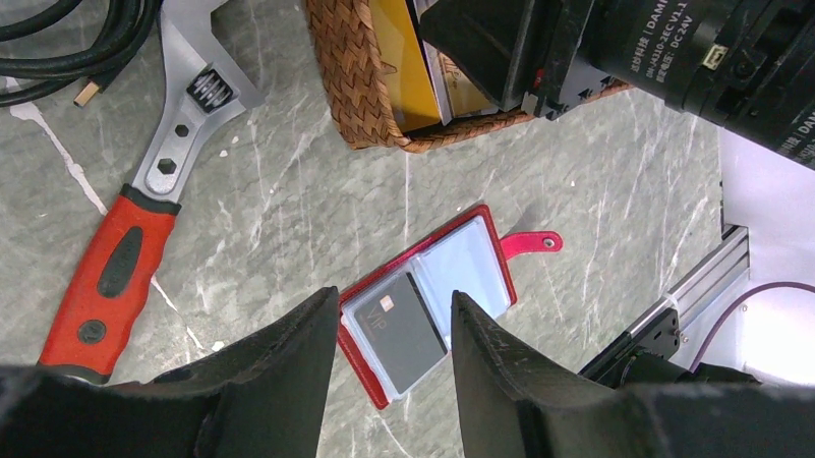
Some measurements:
- Would moving the gripper 4.1 centimetres in its pointing direction leave it still before the black card located at (393,318)? Answer yes or no.
- Yes.
- how much to nudge the hand left or right for the black card located at (393,318)
No need to be exact.
- Left 1 centimetre.
